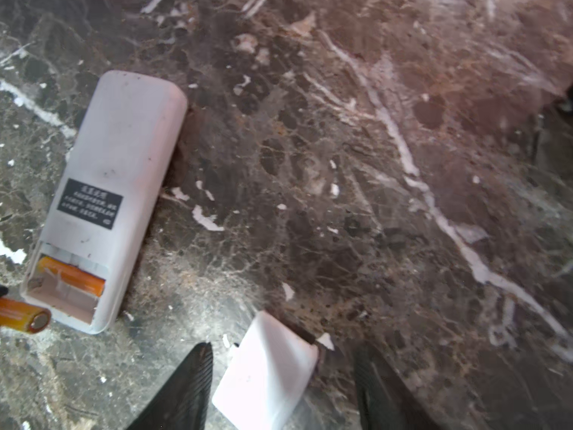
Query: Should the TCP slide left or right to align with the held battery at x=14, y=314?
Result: left
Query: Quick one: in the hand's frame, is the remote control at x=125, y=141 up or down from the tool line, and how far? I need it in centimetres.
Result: up 5.7 centimetres
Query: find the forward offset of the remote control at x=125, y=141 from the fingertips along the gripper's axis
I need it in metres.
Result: 0.079 metres
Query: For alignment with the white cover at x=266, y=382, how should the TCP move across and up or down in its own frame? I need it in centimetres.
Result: left 0.6 centimetres; down 3.4 centimetres
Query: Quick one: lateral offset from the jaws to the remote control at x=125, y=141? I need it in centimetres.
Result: left 8.3 centimetres
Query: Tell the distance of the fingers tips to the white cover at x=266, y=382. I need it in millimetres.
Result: 36 millimetres
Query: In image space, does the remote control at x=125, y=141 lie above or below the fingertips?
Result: above
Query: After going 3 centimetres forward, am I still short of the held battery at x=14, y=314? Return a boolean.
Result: false
